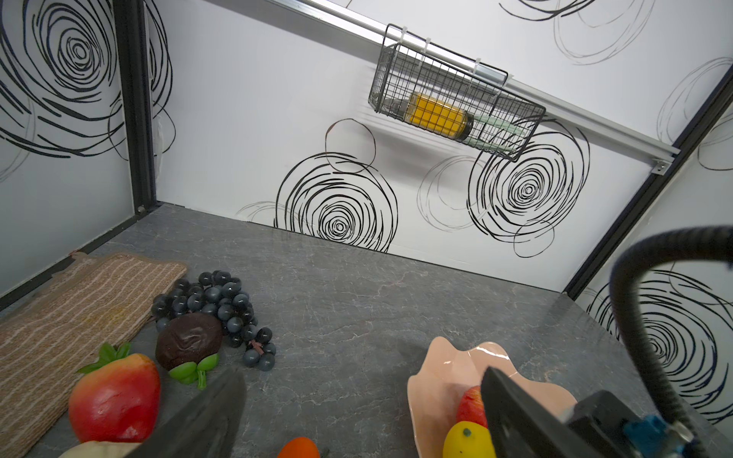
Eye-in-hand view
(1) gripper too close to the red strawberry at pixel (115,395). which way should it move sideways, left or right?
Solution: right
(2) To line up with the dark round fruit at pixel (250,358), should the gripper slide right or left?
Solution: left
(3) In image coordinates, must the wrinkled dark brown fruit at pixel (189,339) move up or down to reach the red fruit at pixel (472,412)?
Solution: down
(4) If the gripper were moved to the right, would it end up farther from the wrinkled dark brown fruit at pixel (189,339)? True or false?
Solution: true
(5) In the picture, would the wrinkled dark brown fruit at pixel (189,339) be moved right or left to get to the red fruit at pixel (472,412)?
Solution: right
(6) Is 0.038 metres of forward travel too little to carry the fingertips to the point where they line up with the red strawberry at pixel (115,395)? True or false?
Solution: true
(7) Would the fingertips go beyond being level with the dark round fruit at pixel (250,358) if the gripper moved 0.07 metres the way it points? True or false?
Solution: false
